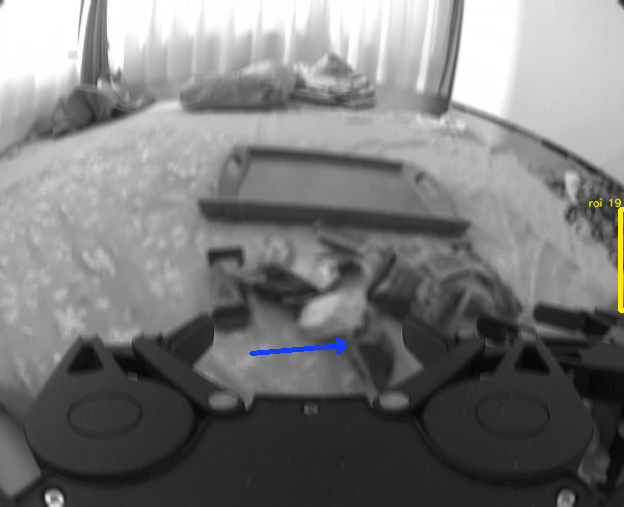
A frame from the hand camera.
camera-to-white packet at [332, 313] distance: 21.0cm
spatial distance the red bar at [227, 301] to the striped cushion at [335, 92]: 134.6cm
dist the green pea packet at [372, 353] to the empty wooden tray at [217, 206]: 25.6cm
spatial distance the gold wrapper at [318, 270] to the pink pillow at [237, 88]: 105.9cm
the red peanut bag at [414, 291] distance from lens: 22.9cm
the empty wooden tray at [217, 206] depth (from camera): 34.6cm
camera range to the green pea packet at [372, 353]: 18.2cm
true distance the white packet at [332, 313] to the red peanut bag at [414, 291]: 7.3cm
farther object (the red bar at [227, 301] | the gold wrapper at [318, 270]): the gold wrapper
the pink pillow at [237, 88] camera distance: 103.7cm
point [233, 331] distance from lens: 21.4cm
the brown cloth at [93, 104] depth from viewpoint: 87.7cm
